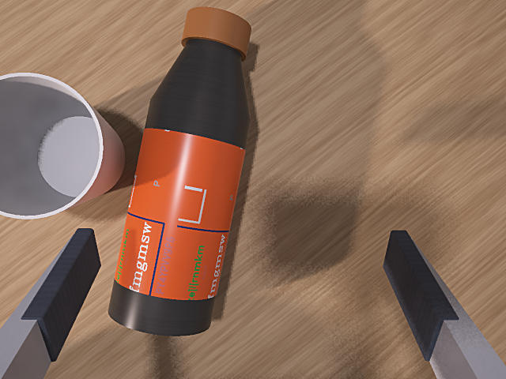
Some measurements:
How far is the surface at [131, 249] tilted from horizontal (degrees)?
45
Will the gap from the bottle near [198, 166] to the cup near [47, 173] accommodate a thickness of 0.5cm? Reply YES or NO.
YES
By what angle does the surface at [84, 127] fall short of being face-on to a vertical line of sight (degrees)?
0
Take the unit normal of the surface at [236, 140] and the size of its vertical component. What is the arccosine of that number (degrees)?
51
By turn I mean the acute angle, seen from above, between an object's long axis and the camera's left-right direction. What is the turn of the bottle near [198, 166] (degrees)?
79
